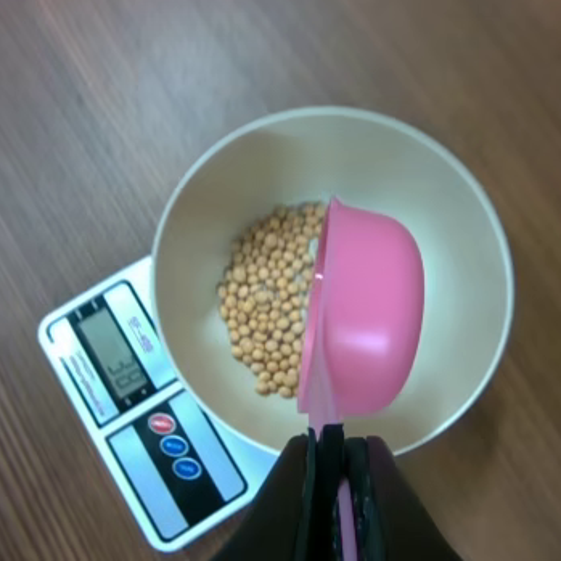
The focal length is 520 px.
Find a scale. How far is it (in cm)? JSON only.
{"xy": [188, 470], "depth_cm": 29.0}
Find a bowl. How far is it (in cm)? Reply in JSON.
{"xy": [309, 153], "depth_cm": 27.9}
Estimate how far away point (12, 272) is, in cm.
32.3
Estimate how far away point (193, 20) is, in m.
0.378
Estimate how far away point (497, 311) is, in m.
0.251
